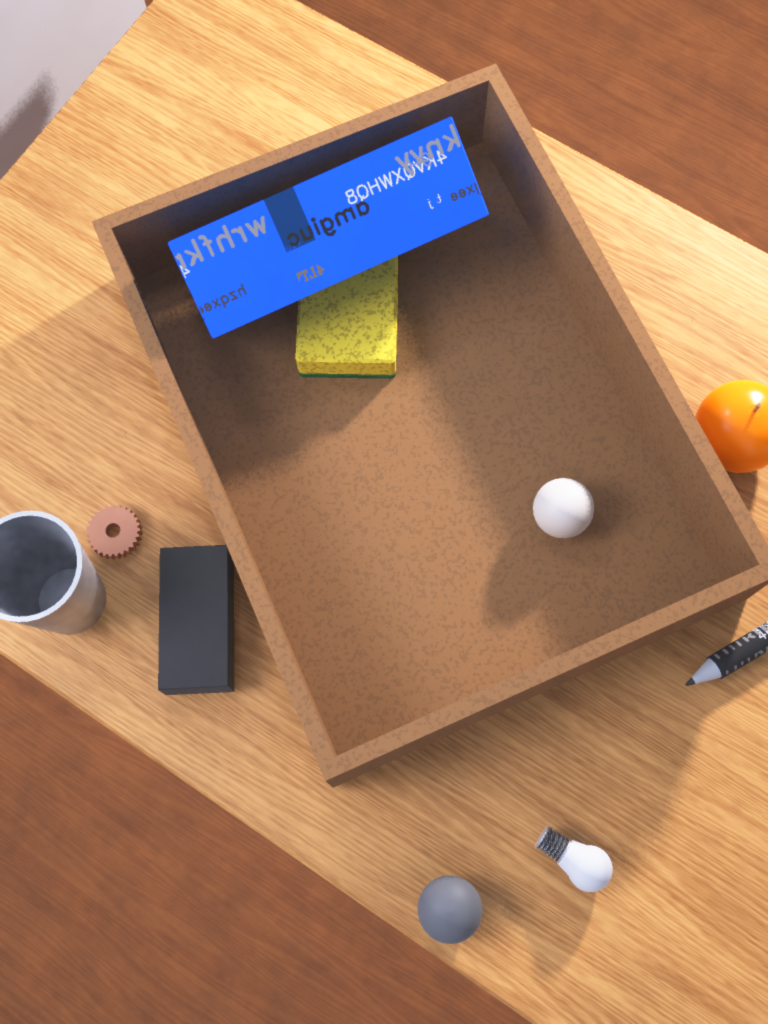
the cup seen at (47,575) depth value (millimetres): 754
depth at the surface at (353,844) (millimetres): 709
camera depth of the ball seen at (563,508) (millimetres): 727
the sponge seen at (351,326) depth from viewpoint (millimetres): 777
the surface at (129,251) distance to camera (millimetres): 787
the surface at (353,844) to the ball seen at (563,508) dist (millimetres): 252
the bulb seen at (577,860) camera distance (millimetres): 682
